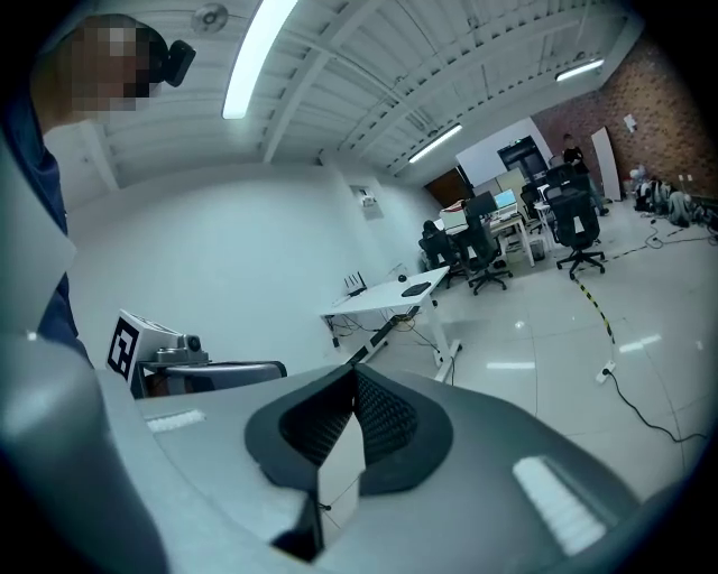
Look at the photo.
(1) how far past the point at (255, 323) is the point at (398, 247), depth-wise
Measure in m. Number only.
Solution: 1.30
(2) Next: the point at (340, 129) or the point at (244, 251), which is closer to the camera?
Solution: point at (244, 251)
(3) Which is closer to where the photo was taken from, the point at (260, 135) or the point at (443, 306)?
Solution: point at (260, 135)
(4) Tell me the distance between the camera and the point at (350, 188). Measure in m. Number only.
Solution: 2.24
